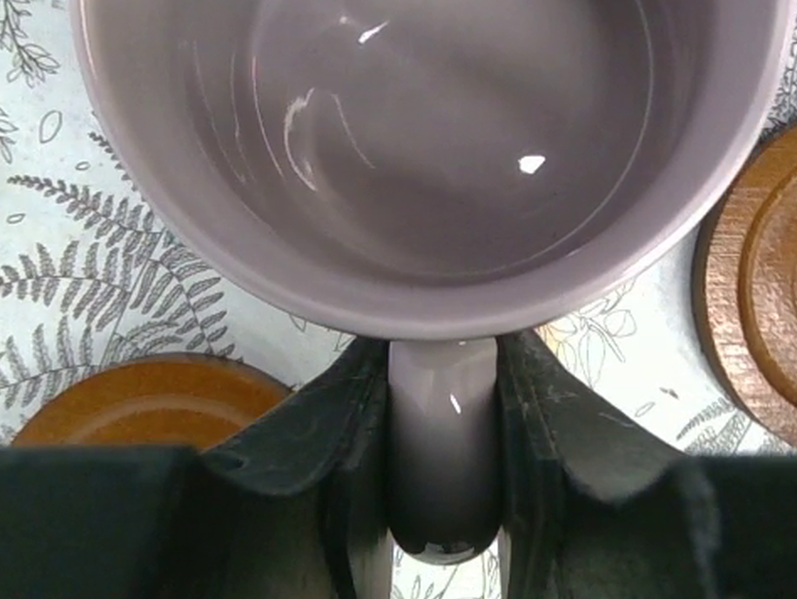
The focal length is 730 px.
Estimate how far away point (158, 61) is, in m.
0.10
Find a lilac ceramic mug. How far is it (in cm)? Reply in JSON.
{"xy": [431, 27], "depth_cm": 13.1}
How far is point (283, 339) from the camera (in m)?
0.22
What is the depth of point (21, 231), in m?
0.22
